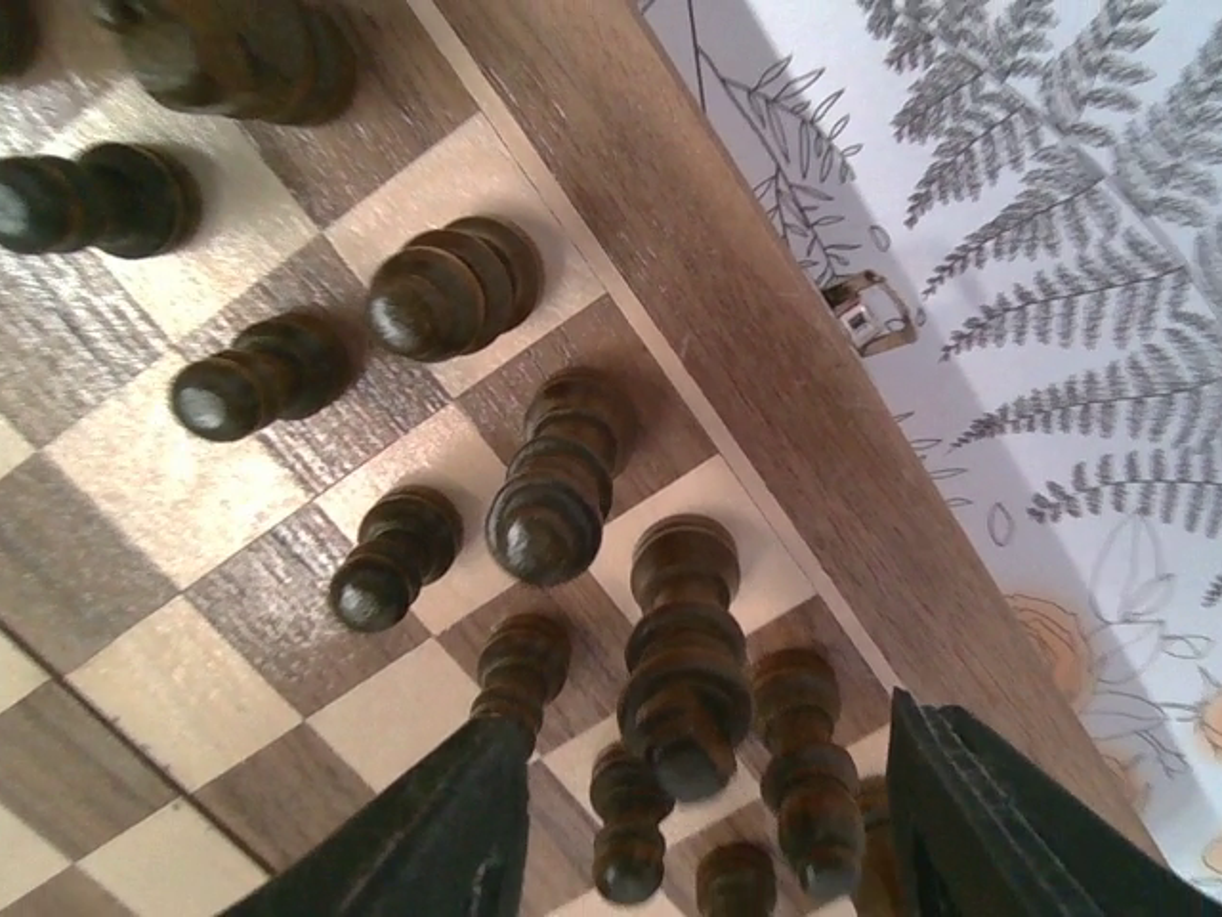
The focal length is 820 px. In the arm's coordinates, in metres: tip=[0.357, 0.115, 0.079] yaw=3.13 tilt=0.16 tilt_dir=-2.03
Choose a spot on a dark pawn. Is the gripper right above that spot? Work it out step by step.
Dark pawn: at (111, 201)
Spot straight below the gripper: (724, 757)
Gap right in the picture ≈ -0.076 m
Gap up in the picture ≈ 0.064 m
Picture right, in the arm's axes = (cos(yaw), sin(yaw)) = (cos(3.13), sin(3.13)) = (-1.000, 0.012)
Picture up, in the arm's axes = (-sin(yaw), cos(yaw)) = (-0.012, -1.000)
Move = gap right × picture right + gap up × picture up = -0.076 × (-1.000, 0.012) + 0.064 × (-0.012, -1.000) = (0.075, -0.065) m
New position = tip + move = (0.357, 0.115) + (0.075, -0.065) = (0.432, 0.050) m
Length of the move = √(0.075² + (-0.065)²) = 0.099 m
Lined up (within 0.02 m)? 0.099 ≥ 0.02, so no
